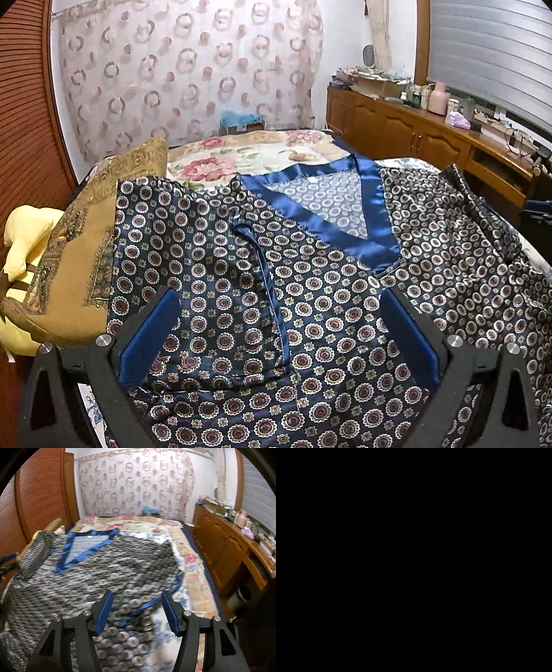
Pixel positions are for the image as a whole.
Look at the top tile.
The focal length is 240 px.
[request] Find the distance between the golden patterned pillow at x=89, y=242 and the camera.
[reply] About 0.198m.
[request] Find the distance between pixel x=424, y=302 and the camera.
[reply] About 0.193m.
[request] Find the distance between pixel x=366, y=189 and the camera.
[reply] About 0.351m.
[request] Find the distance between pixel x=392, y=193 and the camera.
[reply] About 0.339m.
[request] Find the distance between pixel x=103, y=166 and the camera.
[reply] About 1.017m.
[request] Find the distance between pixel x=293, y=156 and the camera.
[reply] About 1.075m.
